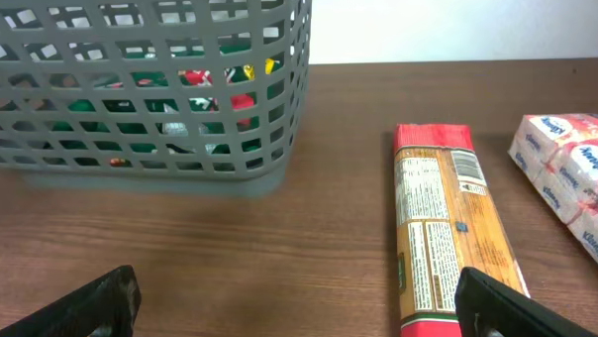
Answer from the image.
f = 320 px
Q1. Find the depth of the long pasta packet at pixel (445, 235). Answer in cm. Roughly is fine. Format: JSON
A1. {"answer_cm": 25}

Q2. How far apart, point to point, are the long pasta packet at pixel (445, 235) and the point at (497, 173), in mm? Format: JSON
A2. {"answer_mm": 145}

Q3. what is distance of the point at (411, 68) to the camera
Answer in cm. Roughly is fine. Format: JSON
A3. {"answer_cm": 56}

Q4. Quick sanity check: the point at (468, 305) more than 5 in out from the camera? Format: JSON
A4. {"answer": false}

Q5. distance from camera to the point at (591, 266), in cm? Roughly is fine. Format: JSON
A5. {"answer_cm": 26}

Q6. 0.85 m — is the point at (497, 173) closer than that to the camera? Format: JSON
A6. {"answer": true}

